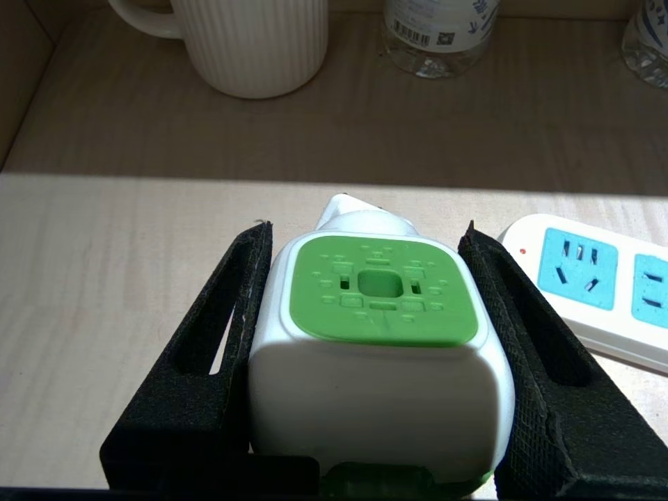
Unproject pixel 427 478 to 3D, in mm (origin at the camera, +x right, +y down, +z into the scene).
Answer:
(14, 34, 67)

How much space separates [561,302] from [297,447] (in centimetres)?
16.9

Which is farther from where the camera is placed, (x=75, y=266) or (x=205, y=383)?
(x=75, y=266)

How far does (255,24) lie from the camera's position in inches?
9.36

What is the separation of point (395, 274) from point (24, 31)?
0.322 metres

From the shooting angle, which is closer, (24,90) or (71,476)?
(71,476)

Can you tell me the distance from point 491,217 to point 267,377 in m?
0.212

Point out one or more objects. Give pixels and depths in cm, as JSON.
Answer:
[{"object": "two-slot socket", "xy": [653, 301], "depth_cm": 20.0}]

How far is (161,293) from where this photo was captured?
23.2 centimetres

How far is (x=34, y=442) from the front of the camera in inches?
7.91

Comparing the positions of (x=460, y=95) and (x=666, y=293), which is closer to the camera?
(x=666, y=293)

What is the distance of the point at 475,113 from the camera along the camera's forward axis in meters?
0.284

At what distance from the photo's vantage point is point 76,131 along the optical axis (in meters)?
0.275

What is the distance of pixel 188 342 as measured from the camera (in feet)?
0.251

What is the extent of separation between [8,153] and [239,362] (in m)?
0.281

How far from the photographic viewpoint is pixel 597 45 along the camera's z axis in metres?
0.311

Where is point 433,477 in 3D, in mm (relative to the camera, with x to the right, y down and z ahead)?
(15, 35, 69)

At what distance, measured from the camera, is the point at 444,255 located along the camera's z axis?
3.39 inches
